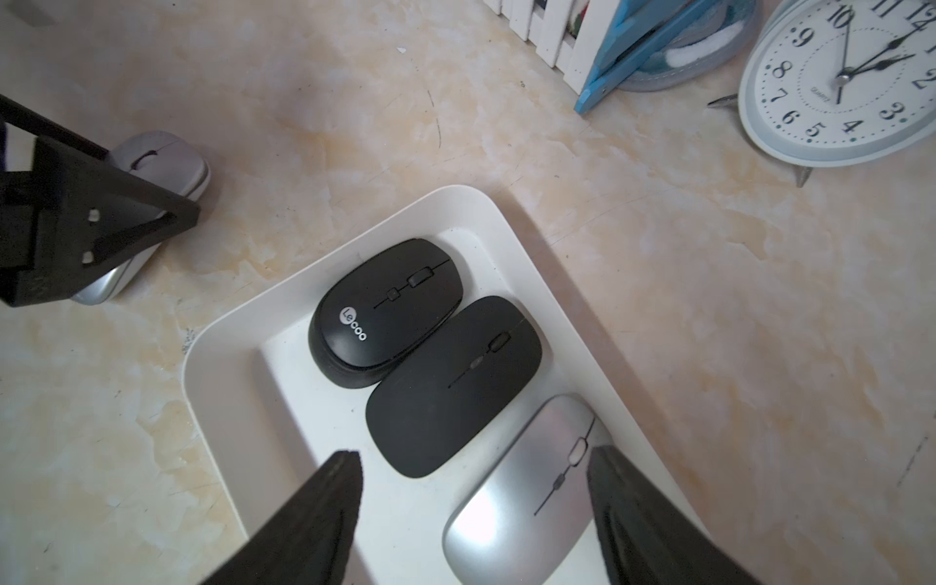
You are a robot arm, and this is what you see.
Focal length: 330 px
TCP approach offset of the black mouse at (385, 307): 10.0 cm
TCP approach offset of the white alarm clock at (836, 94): 17.1 cm
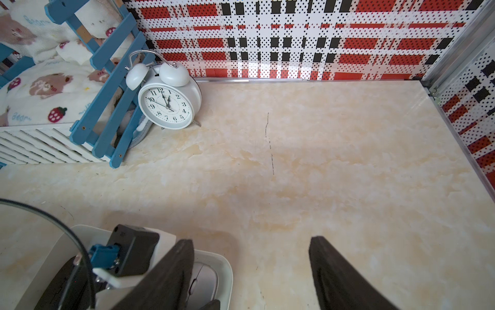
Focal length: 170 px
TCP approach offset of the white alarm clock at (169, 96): 27.5 cm
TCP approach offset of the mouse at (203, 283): 6.5 cm
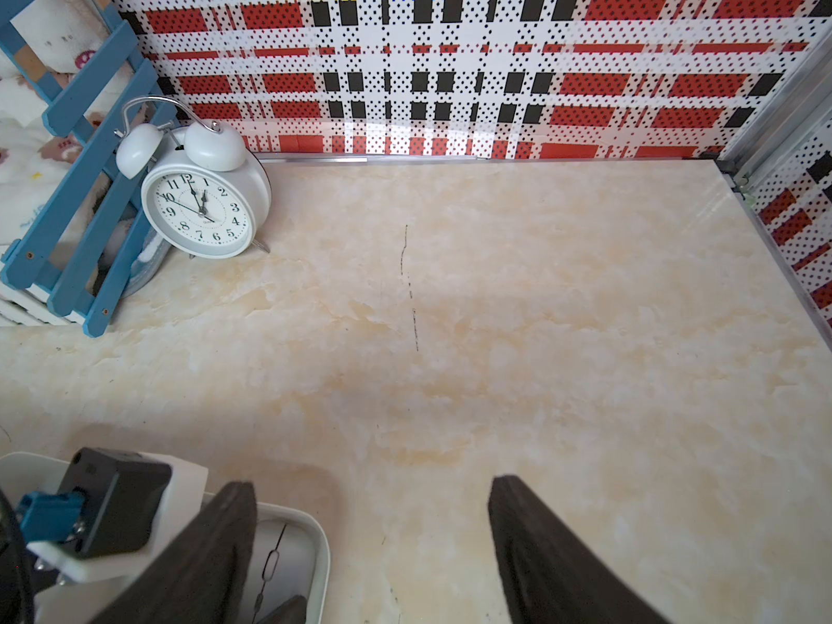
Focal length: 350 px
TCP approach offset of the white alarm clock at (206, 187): 27.3 cm
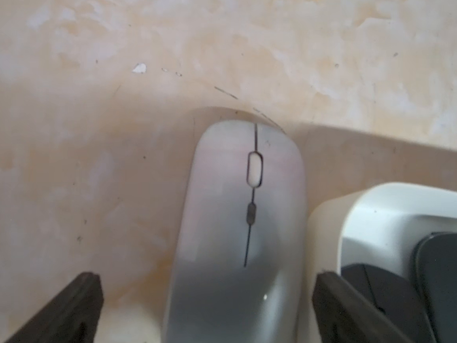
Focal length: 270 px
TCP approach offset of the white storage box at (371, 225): 4.4 cm
